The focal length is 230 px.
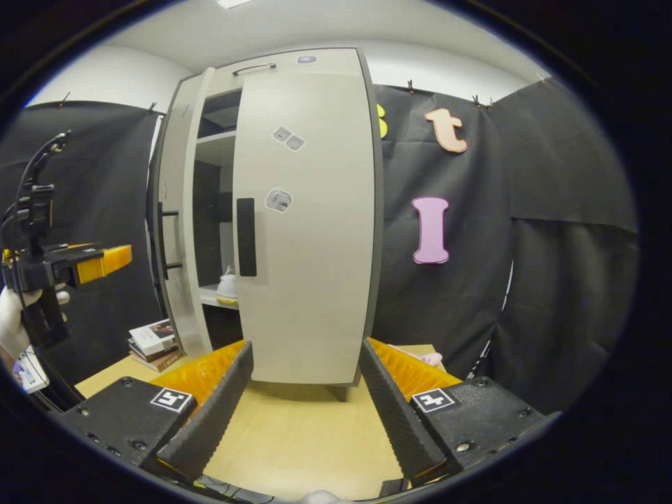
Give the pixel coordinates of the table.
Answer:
(301, 448)

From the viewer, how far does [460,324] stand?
0.846 meters

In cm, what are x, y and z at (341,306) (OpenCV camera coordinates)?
(1.0, 10.3, 37.0)

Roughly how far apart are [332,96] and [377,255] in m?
0.320

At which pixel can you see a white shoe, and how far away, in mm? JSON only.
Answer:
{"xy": [227, 285], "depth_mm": 406}

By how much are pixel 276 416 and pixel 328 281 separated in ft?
1.346

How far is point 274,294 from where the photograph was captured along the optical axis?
35.6 cm

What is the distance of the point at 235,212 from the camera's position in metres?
0.298

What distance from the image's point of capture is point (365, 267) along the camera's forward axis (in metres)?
0.360

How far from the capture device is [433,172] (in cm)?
78.2

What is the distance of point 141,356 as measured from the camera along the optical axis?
0.440 meters

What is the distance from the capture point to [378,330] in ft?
2.891

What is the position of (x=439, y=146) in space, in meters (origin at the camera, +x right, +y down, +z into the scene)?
(0.446, -0.488, 0.764)

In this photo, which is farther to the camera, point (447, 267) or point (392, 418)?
point (447, 267)

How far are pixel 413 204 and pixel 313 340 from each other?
668 mm

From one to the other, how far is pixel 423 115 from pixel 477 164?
327 mm

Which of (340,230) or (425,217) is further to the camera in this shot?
(425,217)

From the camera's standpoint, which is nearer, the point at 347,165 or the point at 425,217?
the point at 347,165

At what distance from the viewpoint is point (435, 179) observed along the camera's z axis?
30.86 inches
